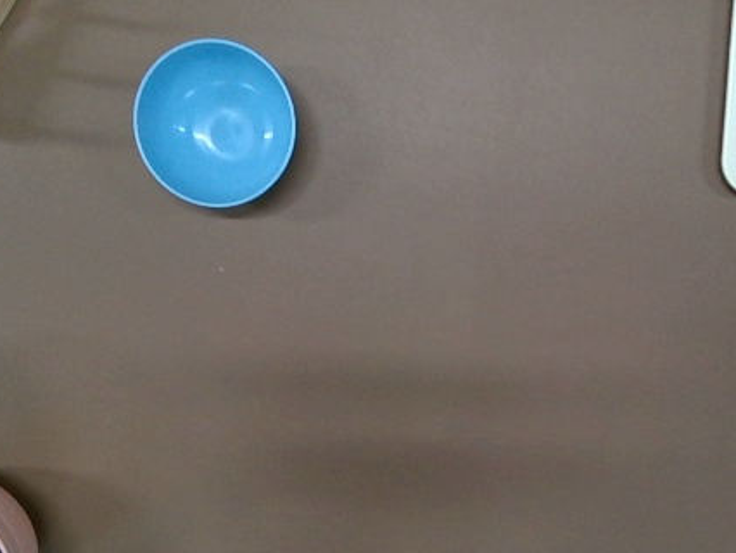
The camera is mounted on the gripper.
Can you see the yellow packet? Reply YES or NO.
NO
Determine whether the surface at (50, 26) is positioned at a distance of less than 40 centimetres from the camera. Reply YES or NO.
NO
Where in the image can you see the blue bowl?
(216, 125)
